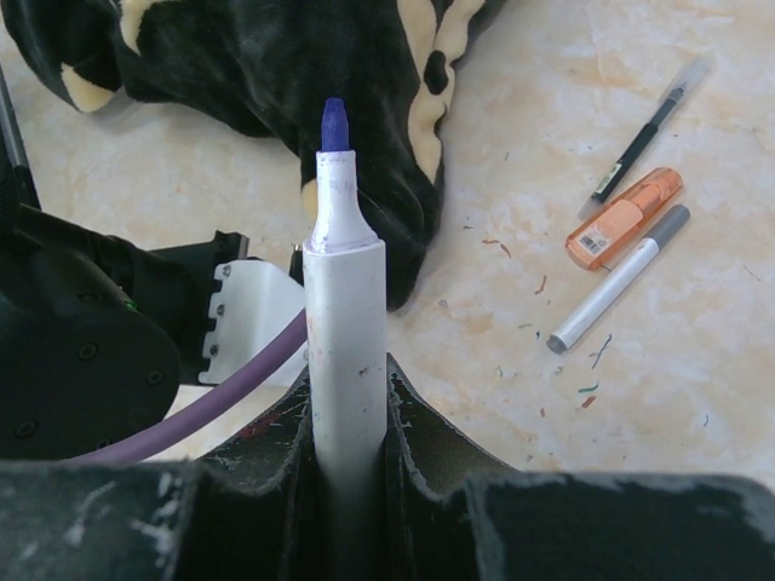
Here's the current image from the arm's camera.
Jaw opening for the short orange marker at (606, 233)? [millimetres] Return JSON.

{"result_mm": 25}

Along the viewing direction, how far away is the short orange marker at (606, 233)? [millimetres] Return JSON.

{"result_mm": 329}

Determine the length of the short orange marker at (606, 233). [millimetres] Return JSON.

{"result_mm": 87}

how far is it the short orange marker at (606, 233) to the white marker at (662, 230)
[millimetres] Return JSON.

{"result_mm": 34}

